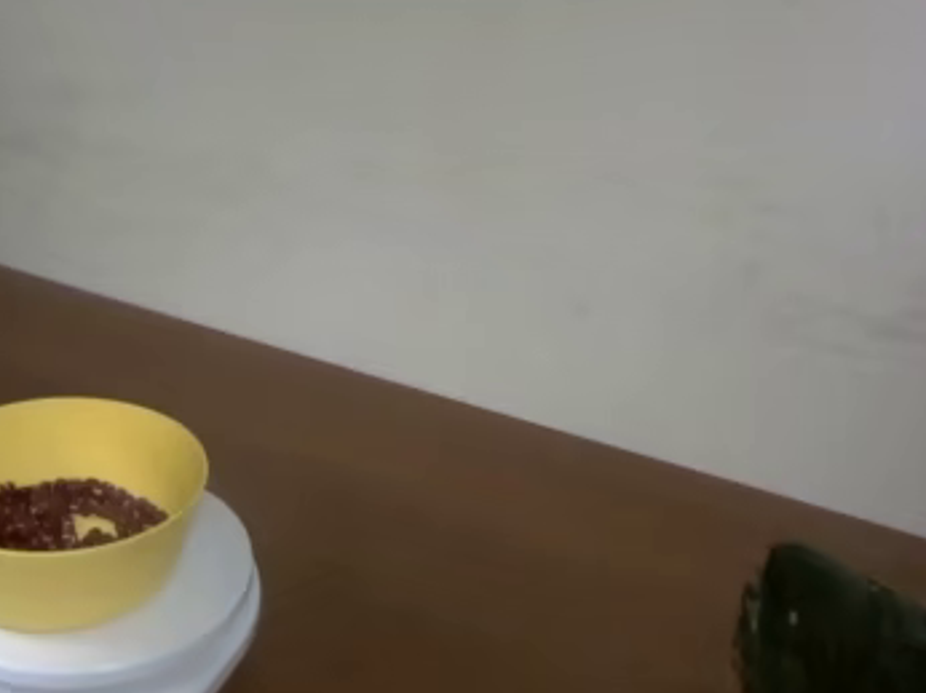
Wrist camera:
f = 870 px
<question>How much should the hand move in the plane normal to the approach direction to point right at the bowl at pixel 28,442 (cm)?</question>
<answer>Left by 15.0cm, down by 17.5cm</answer>
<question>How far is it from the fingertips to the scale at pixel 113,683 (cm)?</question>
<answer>27.2cm</answer>
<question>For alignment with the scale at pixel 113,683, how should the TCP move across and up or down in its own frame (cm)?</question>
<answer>Left by 8.7cm, down by 20.6cm</answer>
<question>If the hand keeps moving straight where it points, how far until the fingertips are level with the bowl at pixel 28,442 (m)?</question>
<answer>0.259m</answer>
